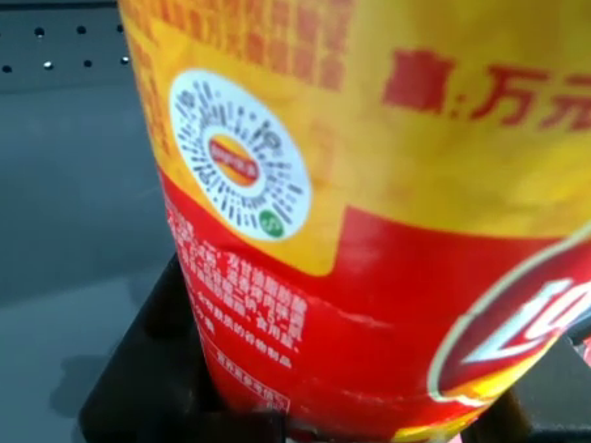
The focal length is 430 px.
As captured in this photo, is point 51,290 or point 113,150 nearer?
point 51,290

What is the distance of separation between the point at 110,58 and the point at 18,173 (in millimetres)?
118

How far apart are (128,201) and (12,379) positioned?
10.7cm

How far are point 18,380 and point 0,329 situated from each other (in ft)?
0.088

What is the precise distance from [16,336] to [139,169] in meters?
0.115

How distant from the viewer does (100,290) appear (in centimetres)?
20.6

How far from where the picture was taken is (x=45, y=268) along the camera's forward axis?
206 mm

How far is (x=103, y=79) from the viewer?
0.300 metres

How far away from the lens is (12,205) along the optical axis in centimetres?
22.3

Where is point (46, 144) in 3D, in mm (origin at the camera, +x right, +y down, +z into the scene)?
(-149, -46, 254)

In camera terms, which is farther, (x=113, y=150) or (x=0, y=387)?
(x=113, y=150)

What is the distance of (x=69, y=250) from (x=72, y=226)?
0.015 meters

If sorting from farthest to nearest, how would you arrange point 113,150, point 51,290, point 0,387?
point 113,150 > point 51,290 > point 0,387

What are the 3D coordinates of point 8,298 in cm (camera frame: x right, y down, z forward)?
(-13.2, 3.6, 19.3)

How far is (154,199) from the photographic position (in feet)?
0.812

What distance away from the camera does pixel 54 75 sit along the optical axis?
0.291 metres

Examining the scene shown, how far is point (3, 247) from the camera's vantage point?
0.680 feet

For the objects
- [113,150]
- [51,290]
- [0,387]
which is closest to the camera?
[0,387]

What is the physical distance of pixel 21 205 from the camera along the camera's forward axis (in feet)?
0.735

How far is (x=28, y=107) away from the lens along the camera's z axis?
268 millimetres

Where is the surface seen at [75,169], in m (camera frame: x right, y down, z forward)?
(-0.129, -0.031, 0.248)
